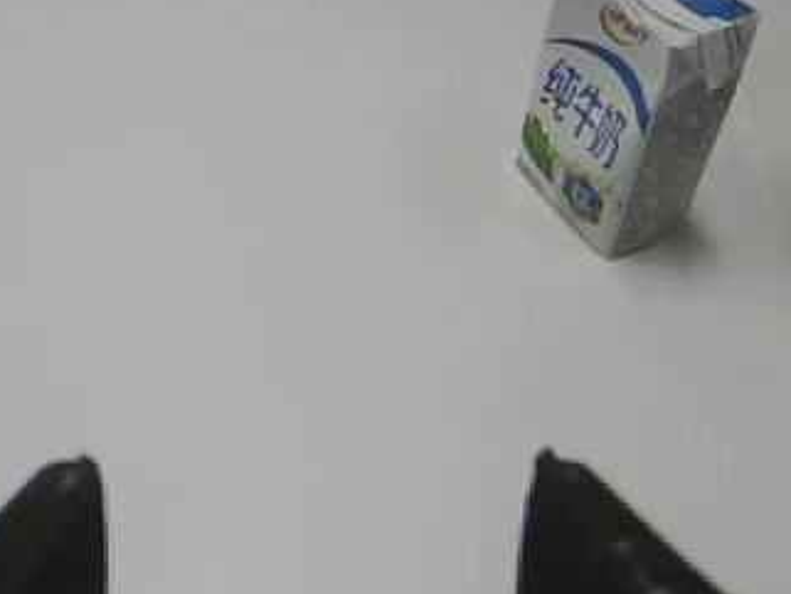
Q: The milk carton located at (646, 43) should sit in the middle of the final image. Trimming is not allowed, only adding canvas: which side, right or left?
A: Right.
Q: To slide the milk carton located at (646, 43) toward the centre of the photo, which side of it should you push on, left or right?
A: Right.
